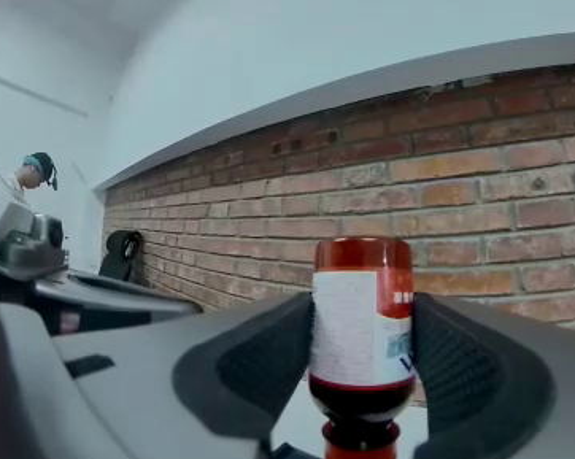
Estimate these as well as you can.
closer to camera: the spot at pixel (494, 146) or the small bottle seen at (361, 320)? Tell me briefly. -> That would be the small bottle seen at (361, 320).
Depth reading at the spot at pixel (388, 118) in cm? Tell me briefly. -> Maybe 47.3cm.
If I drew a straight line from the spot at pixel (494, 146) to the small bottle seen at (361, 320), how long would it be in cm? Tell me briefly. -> I get 46.6cm.
